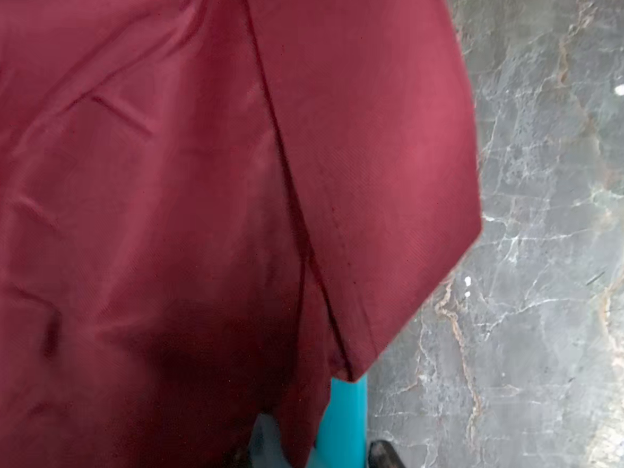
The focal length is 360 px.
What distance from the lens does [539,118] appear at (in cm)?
17.2

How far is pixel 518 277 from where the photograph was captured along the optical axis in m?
0.168

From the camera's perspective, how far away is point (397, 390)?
0.600 ft

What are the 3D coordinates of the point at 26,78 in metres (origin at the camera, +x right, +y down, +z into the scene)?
(-0.090, -0.046, 0.116)

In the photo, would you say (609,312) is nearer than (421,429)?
Yes

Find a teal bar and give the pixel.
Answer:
(346, 427)

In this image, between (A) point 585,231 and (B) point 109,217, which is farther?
(A) point 585,231

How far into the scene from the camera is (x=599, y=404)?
151 millimetres

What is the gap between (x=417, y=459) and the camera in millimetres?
175

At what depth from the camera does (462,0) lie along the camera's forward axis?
19.1cm

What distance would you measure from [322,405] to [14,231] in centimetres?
10.9

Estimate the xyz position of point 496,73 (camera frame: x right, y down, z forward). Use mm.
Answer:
(91, -73, 181)

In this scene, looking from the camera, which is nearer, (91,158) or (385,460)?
(385,460)

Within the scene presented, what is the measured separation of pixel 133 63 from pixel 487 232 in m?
0.162

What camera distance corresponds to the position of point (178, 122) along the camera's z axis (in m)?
0.117

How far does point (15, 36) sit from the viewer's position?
114mm

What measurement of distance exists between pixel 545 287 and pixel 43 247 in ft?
0.658

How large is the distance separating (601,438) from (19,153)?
24.7cm
